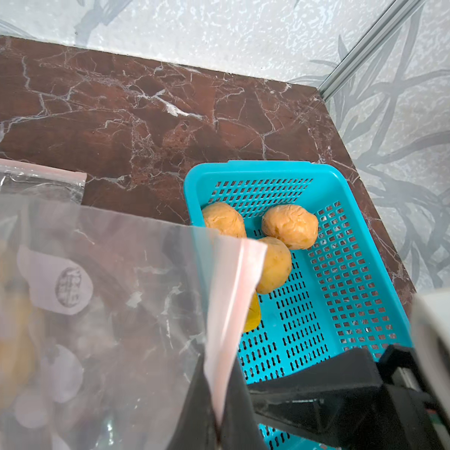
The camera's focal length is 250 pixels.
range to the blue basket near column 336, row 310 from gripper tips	14 inches
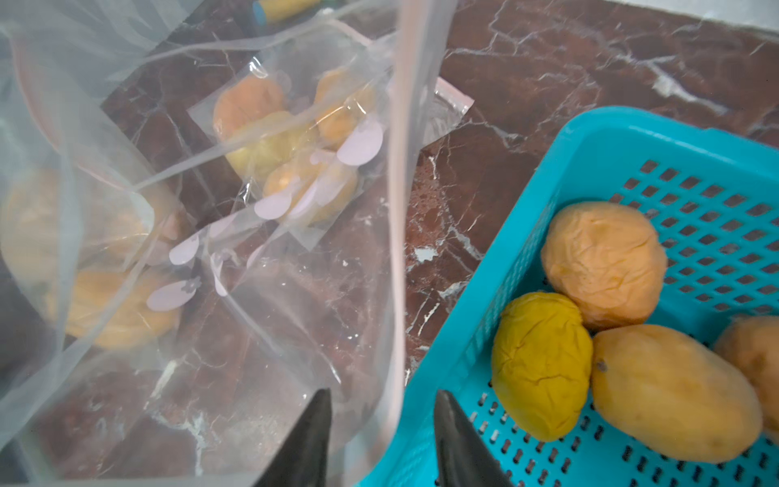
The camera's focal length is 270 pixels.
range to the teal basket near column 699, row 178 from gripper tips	8 inches
